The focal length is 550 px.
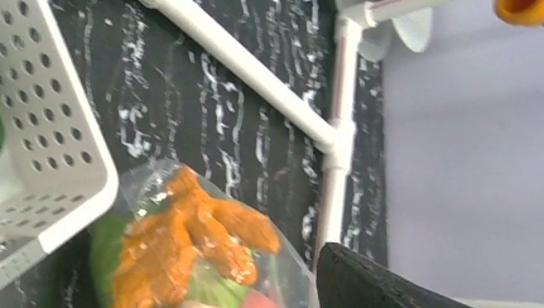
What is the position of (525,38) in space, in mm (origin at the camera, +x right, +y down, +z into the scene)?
(354, -163, 870)

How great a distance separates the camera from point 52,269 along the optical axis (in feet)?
1.165

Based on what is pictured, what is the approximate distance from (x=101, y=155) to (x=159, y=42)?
0.657 feet

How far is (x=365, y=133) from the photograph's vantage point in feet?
2.731

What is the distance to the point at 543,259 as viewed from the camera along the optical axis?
0.816m

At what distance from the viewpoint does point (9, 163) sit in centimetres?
32.8

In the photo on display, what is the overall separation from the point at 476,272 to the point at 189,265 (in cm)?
62.1

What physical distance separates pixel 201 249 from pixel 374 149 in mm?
536

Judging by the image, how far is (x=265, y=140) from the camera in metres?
0.604

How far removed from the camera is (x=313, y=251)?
65.9 cm

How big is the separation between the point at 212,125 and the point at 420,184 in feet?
1.607

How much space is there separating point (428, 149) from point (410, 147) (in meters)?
0.028

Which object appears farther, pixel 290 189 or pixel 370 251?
pixel 370 251

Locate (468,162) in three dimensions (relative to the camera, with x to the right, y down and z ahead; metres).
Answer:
(0.286, 0.014, 0.884)

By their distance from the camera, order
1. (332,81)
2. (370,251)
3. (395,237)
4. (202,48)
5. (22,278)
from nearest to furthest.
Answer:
(22,278) → (202,48) → (332,81) → (370,251) → (395,237)

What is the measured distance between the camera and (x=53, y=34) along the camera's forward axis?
278 mm

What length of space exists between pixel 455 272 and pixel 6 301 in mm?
709

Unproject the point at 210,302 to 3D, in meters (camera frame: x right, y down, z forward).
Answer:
(-0.040, 0.096, 0.347)

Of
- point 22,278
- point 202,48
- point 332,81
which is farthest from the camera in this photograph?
point 332,81

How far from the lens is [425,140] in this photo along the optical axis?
0.924 metres

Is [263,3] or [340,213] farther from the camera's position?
[340,213]

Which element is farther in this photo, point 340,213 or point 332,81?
point 332,81

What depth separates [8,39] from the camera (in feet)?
0.954
